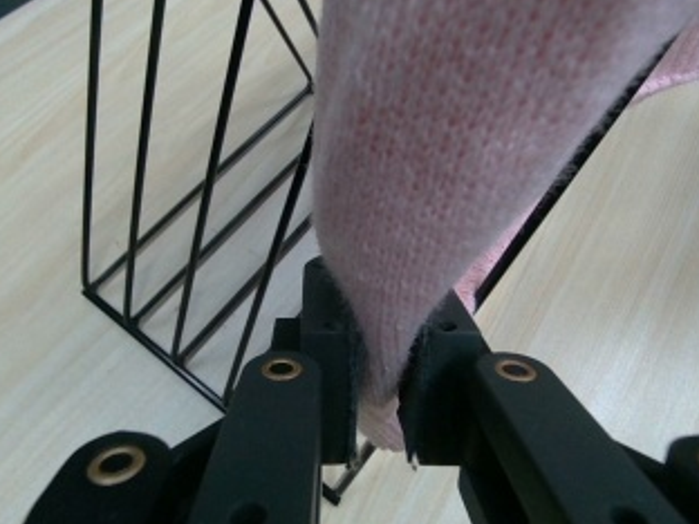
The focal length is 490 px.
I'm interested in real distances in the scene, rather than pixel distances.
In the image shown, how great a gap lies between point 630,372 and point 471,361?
211 mm

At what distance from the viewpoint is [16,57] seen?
0.32 m

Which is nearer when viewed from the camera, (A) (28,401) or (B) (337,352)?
(B) (337,352)

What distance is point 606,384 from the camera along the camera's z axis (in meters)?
0.25

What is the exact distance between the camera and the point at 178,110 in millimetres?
309

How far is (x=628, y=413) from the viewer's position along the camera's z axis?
0.24 meters

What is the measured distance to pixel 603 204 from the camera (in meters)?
0.30

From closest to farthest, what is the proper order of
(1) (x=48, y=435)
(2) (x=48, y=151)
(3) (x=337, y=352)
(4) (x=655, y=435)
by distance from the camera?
(3) (x=337, y=352)
(1) (x=48, y=435)
(4) (x=655, y=435)
(2) (x=48, y=151)

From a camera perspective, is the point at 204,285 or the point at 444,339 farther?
the point at 204,285

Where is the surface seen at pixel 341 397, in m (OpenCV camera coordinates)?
(-0.001, 0.023, 0.081)

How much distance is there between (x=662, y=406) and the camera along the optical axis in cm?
24.3

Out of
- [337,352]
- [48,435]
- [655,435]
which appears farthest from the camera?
[655,435]

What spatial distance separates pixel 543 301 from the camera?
26.5 centimetres

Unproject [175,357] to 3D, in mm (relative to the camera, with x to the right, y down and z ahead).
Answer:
(-81, 44, 222)

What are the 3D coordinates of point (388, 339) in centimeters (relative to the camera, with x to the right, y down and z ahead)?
(0.6, 1.3, 8.3)

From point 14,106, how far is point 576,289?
0.36 m

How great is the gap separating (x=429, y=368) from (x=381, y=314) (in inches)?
0.46

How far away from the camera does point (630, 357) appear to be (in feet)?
0.83

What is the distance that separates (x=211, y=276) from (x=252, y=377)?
0.20m

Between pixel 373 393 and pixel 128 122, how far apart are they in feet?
0.92

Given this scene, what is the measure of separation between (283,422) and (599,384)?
0.23 m

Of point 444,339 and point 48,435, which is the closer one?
point 444,339

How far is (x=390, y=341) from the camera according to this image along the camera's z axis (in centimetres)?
8.3
